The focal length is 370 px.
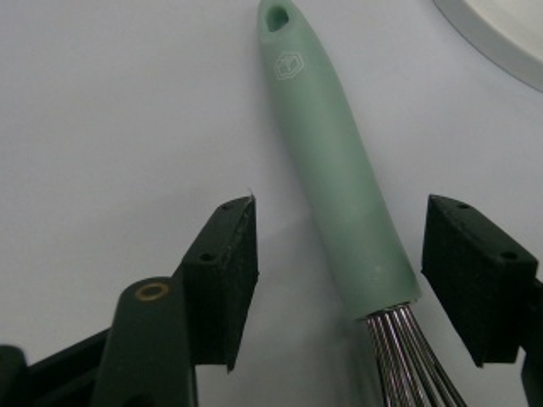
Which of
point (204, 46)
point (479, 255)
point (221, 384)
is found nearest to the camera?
point (479, 255)

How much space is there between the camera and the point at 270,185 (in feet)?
0.451

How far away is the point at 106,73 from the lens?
0.515 ft

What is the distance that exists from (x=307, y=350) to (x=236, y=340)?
50 millimetres

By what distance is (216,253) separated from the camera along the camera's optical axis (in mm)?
73

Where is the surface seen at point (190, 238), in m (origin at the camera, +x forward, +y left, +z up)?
(0.135, 0.028, -0.012)

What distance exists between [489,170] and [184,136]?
0.385 feet

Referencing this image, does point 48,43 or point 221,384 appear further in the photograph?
point 48,43

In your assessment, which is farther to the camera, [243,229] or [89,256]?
[89,256]

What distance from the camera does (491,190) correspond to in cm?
12.9

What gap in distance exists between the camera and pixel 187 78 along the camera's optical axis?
0.502 feet

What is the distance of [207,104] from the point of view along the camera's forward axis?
0.489 feet

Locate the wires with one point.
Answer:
(406, 356)

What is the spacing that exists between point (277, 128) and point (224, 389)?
0.308 feet

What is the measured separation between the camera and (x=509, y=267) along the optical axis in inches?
2.52

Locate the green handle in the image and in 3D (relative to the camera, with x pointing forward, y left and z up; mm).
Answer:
(335, 170), at (112, -20, 10)

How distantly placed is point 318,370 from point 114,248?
0.083 metres

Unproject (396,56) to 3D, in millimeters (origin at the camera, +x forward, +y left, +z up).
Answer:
(148, -52, 61)

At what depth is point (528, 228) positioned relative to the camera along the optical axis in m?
0.125
